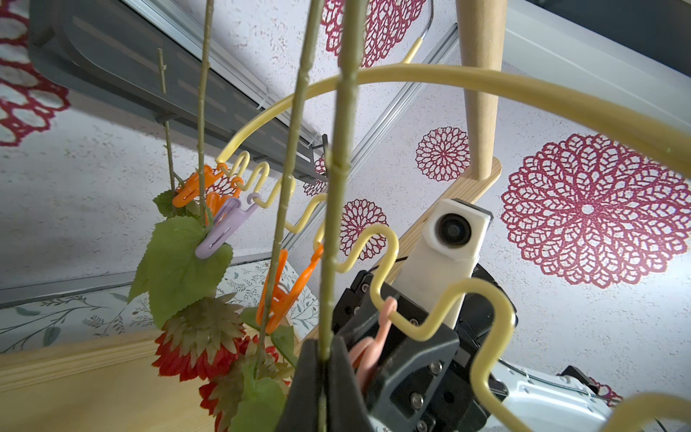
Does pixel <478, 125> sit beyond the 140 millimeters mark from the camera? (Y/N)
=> Y
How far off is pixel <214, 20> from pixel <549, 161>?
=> Close to 85.6 centimeters.
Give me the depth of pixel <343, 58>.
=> Approximately 6.1 centimeters.
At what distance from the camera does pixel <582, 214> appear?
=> About 64.4 centimeters.
